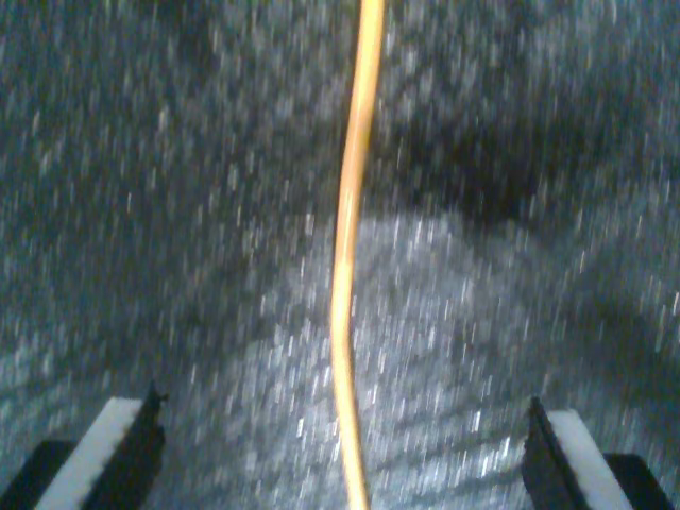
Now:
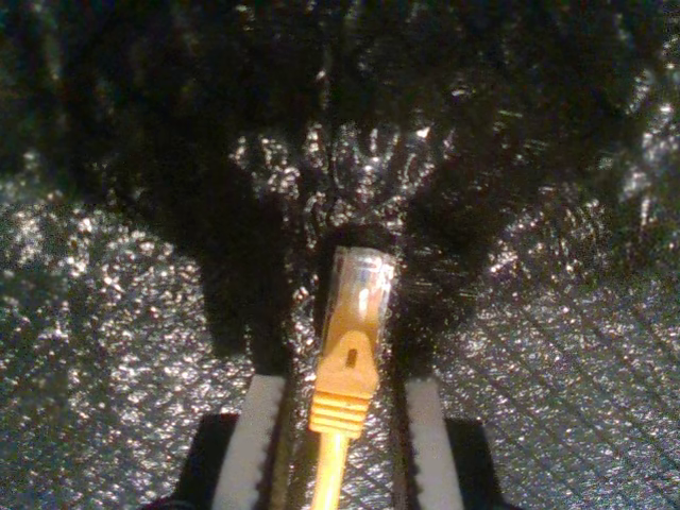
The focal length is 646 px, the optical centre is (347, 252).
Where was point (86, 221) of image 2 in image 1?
out of view
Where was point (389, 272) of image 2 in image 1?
out of view
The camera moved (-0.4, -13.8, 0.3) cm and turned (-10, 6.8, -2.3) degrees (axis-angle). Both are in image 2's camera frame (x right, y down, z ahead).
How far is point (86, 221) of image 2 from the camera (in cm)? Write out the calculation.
In image 1: out of view, so can't triangulate
Estimated depth ≈ 11.3 cm
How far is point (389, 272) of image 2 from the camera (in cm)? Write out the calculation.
In image 1: out of view, so can't triangulate
Estimated depth ≈ 12.3 cm
